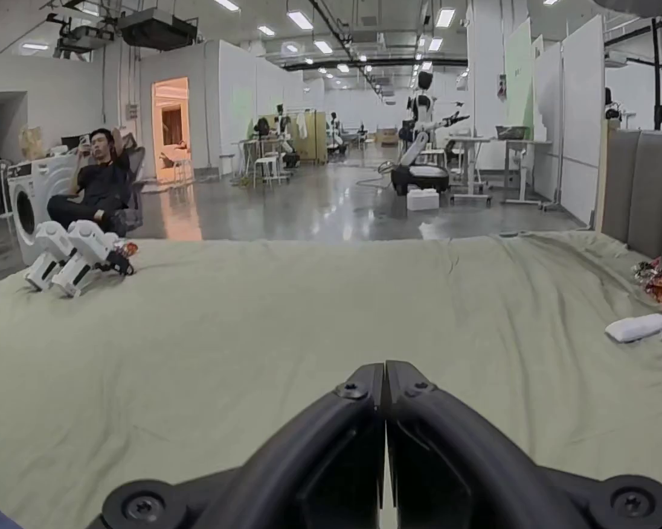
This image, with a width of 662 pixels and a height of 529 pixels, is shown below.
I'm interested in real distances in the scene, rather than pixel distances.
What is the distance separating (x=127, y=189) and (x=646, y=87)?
355.98 inches

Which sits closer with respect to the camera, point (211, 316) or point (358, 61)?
point (211, 316)

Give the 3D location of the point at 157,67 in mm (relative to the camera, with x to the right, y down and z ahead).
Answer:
(-3953, -4014, 6091)

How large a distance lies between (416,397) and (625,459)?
1.242 feet

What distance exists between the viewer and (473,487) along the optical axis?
0.056m

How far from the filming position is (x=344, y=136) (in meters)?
6.588

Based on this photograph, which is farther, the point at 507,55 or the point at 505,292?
the point at 507,55

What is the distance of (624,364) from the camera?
370mm

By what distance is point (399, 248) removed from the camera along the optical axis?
953 mm

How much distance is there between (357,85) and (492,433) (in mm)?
7465

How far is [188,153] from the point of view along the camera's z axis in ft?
21.796

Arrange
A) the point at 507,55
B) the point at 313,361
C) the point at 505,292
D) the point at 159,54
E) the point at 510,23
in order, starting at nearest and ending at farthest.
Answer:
the point at 313,361, the point at 505,292, the point at 507,55, the point at 510,23, the point at 159,54

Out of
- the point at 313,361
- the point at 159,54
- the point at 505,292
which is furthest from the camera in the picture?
the point at 159,54

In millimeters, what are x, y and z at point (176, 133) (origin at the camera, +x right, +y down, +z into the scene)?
(-3441, -2675, 6675)

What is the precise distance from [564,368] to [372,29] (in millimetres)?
8037

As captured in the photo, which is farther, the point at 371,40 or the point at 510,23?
the point at 371,40

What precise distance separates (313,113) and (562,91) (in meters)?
4.949

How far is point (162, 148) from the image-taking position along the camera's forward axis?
663.0 cm

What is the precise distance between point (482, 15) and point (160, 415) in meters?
6.462

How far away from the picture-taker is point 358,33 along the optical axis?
638.1 centimetres

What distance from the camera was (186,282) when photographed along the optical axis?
0.820m

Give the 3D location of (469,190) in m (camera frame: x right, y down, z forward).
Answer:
(1.519, -0.799, 3.498)

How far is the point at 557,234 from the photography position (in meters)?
0.899
